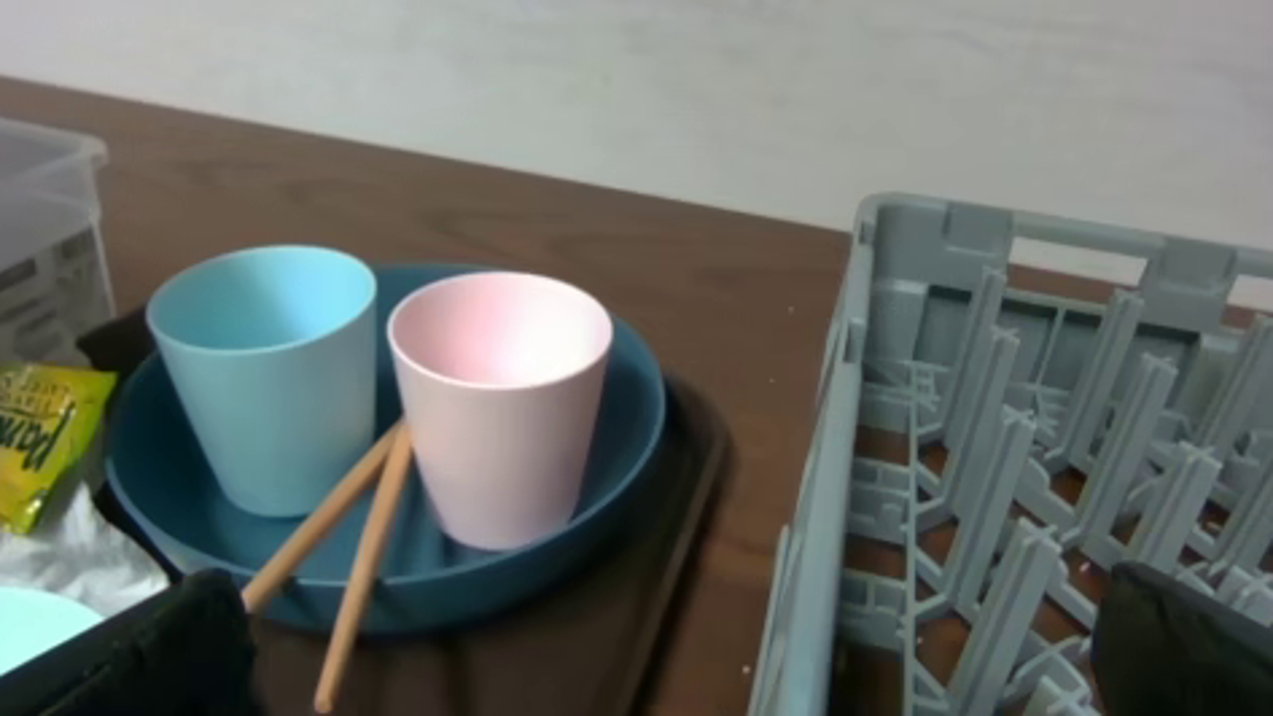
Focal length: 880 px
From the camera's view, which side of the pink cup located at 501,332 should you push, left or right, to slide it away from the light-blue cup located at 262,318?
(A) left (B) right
(A)
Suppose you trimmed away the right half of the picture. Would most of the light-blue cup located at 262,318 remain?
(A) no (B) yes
(B)
